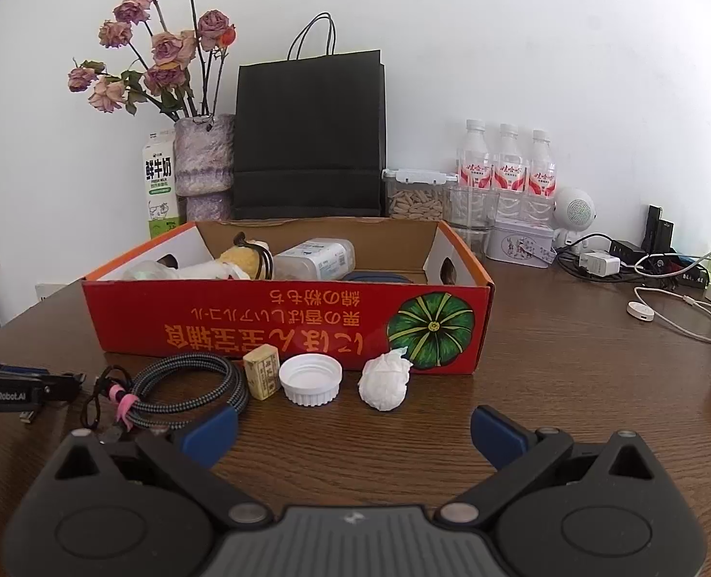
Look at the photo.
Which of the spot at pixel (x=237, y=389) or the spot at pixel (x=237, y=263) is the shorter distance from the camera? spot at pixel (x=237, y=389)
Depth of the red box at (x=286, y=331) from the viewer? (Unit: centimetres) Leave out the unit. 24.4
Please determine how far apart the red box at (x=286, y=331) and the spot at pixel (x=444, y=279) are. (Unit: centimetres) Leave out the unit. 18.7
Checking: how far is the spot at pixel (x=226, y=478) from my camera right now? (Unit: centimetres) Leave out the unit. 16.2
